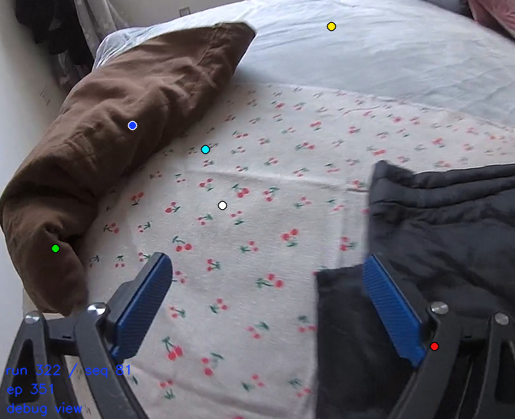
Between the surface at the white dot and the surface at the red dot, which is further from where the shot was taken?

The surface at the white dot.

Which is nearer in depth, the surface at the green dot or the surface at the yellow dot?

The surface at the green dot.

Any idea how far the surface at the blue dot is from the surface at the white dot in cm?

12.5 cm.

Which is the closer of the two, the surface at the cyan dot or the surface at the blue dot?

The surface at the blue dot.

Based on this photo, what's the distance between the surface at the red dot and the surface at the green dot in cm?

22.6 cm.

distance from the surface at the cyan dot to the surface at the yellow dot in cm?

49.2 cm.

